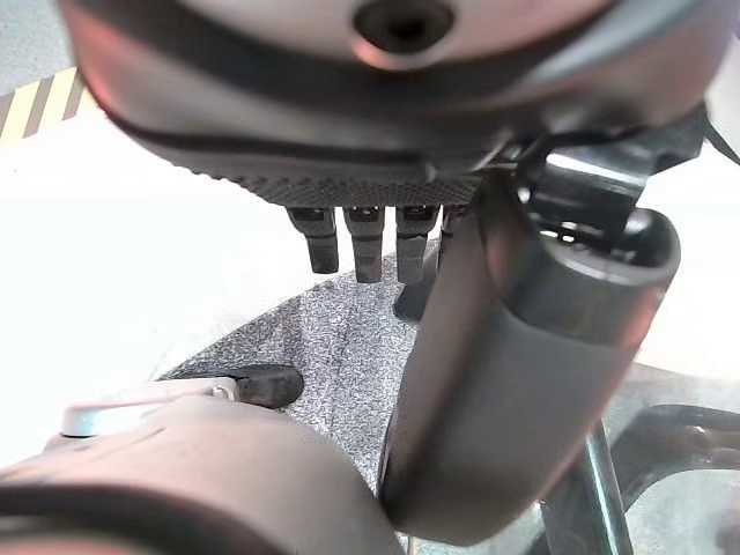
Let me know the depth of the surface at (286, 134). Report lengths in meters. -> 0.062
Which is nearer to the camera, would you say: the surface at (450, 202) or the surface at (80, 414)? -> surface at (450, 202)
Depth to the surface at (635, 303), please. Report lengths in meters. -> 0.062
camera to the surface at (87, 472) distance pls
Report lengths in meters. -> 0.085
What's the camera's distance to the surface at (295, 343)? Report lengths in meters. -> 0.604
